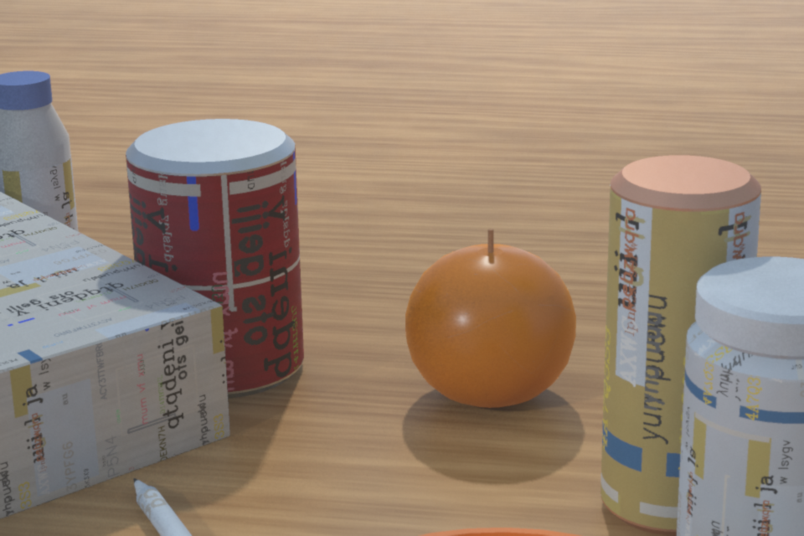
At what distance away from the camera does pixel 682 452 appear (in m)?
0.553

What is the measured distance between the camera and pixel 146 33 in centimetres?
140.3

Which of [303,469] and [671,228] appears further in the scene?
[303,469]

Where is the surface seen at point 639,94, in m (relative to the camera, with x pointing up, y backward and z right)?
(0.128, -1.190, 0.174)

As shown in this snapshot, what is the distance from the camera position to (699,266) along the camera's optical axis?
56.0 cm

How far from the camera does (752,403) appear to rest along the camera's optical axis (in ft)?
1.697

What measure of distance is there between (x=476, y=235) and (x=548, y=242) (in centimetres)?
4.1

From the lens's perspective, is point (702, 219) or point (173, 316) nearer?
point (702, 219)

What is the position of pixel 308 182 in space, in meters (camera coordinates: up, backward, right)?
(0.053, -1.006, -0.058)

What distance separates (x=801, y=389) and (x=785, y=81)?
745 millimetres

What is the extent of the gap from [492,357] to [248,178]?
12.7cm

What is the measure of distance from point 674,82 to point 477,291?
1.947 feet

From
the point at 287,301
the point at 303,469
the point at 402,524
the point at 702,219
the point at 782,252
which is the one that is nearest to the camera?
the point at 702,219

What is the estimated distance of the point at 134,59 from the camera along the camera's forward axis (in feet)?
4.314

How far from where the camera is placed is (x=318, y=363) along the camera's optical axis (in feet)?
2.472

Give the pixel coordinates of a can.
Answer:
[656, 314]

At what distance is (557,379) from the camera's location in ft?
2.402

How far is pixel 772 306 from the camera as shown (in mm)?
515
